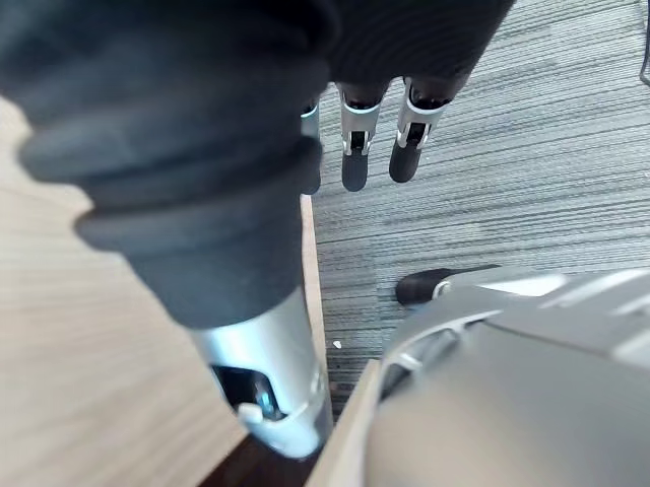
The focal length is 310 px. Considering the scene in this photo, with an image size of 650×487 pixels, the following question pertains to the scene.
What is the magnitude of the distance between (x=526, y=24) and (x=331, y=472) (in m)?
0.722

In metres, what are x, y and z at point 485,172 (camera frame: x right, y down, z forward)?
(0.295, -0.144, 0.535)

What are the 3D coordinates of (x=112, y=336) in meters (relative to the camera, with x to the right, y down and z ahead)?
(-0.133, 0.052, 0.199)

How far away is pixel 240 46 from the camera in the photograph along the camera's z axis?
0.134 feet

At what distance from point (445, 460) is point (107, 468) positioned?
0.198 meters

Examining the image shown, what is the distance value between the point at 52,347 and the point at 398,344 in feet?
0.600

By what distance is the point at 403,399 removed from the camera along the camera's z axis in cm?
8.3

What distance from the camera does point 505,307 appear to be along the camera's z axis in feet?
0.330

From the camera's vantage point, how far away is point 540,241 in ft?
1.672

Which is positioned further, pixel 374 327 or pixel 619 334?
pixel 374 327

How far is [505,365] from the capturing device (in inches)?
3.04

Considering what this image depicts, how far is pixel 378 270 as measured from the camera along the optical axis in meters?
0.593

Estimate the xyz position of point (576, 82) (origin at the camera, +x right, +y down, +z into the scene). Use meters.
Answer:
(0.423, -0.282, 0.493)

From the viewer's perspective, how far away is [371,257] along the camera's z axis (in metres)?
0.597

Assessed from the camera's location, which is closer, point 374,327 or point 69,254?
point 69,254

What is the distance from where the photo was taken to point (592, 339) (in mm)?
84

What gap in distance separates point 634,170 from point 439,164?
0.288 metres

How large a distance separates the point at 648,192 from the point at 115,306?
0.708 meters

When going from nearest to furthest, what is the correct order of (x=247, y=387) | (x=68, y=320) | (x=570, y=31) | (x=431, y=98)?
(x=247, y=387), (x=431, y=98), (x=68, y=320), (x=570, y=31)

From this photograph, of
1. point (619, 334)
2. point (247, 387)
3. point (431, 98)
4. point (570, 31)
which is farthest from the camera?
point (570, 31)

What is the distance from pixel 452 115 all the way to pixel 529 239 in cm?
25.6

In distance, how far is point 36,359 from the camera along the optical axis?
0.158 m
